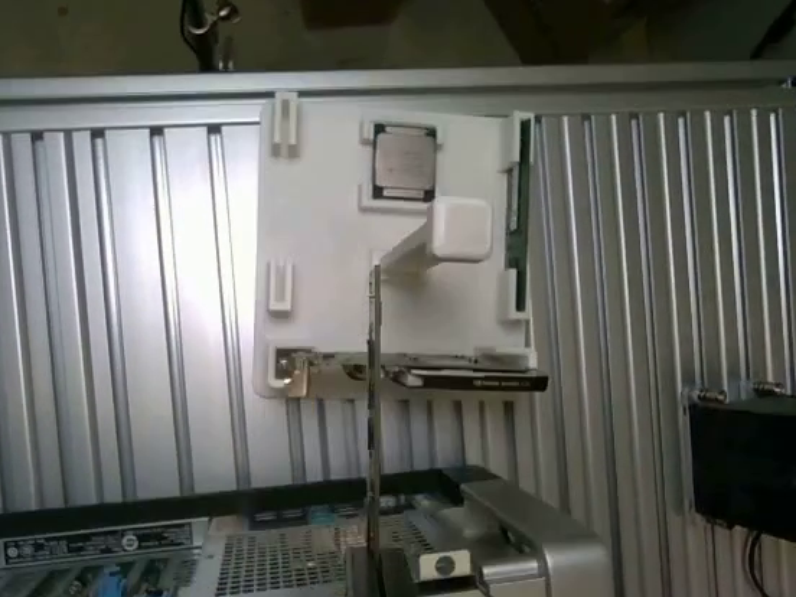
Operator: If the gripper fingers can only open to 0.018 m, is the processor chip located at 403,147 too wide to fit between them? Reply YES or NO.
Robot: YES.
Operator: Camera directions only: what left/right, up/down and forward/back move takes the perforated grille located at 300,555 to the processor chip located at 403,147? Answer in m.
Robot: Right: 0.066 m / up: 0.250 m / forward: 0.091 m.
